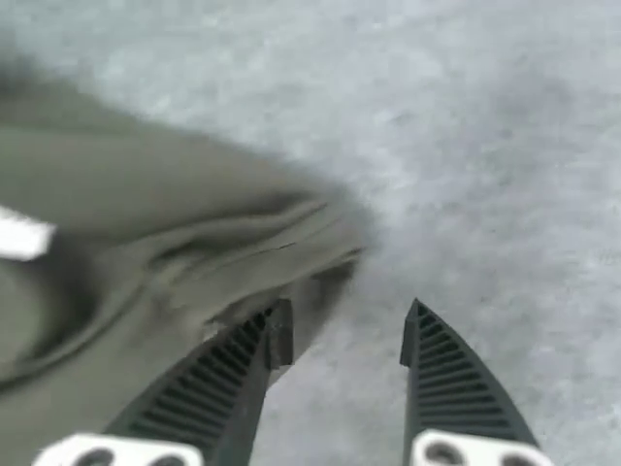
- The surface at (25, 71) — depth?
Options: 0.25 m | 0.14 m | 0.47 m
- 0.14 m
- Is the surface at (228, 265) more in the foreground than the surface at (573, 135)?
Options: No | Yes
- Yes
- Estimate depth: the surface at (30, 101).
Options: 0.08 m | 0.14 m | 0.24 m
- 0.14 m
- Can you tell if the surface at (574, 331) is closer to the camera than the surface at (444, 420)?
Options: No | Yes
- No
